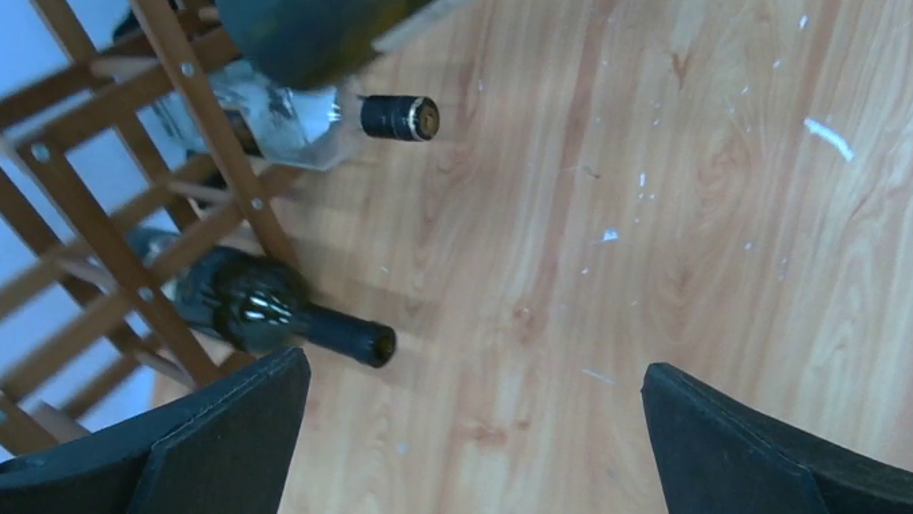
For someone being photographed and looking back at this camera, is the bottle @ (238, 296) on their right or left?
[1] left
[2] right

2

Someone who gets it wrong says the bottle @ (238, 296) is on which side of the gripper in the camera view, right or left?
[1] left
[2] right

2

